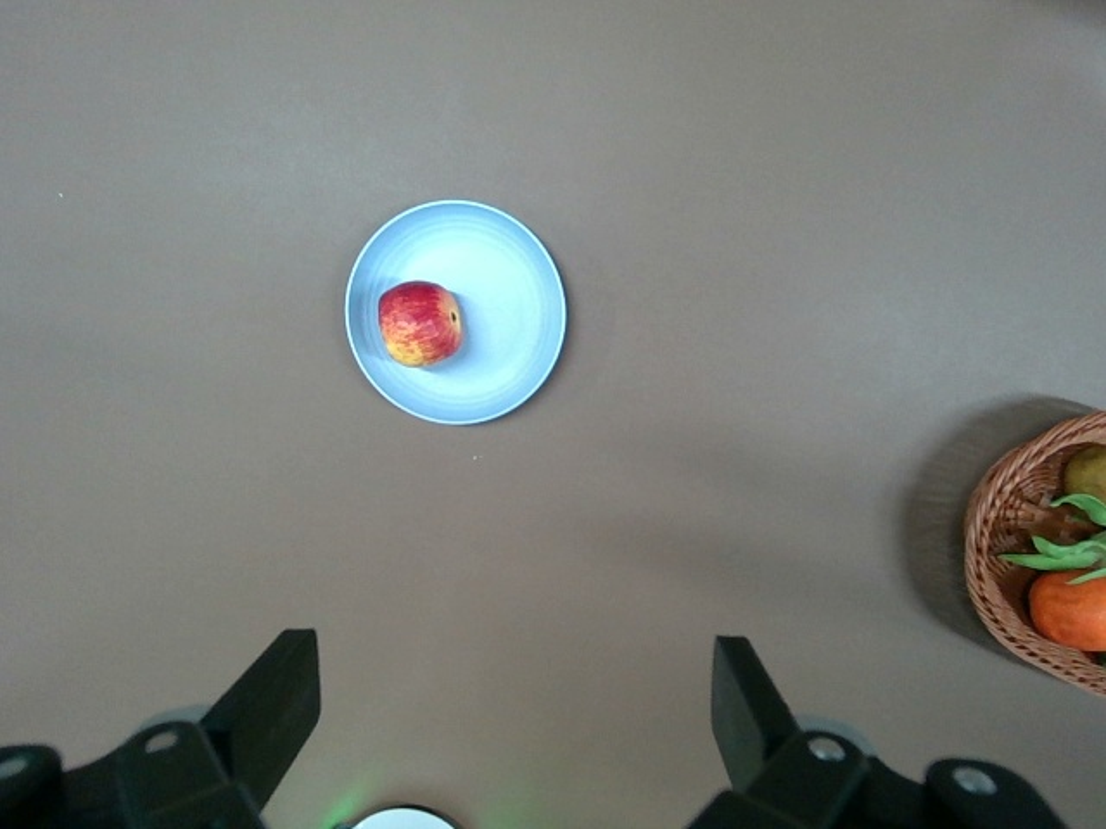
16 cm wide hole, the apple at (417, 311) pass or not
yes
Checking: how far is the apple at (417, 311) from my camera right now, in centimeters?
Roughly 55.1 cm.
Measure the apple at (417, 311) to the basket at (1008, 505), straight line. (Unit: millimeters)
Roughly 555 mm.
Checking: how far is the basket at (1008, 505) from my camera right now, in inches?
The depth is 23.9 in.
